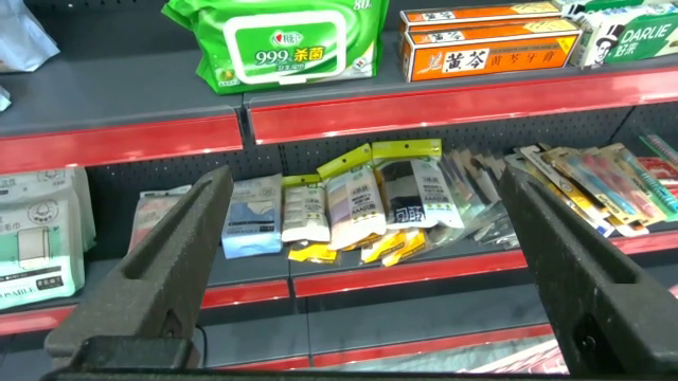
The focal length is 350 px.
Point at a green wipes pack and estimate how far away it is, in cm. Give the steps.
Position in the image: (273, 42)
Endpoints: (200, 47), (379, 47)
Size in pixels = 379 - 200 = 179 px
Real size ≈ 18.2 cm
Depth = focal length × real size / size in pixels = 350 × 18.2 / 179 = 35.6 cm
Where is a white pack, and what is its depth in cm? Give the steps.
Position in the image: (304, 220)
Endpoints: (284, 208), (324, 208)
Size in pixels = 324 - 284 = 40 px
Real size ≈ 8.5 cm
Depth = focal length × real size / size in pixels = 350 × 8.5 / 40 = 74.4 cm
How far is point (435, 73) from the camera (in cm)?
37.9
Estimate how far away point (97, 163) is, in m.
0.39
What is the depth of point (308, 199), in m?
0.75
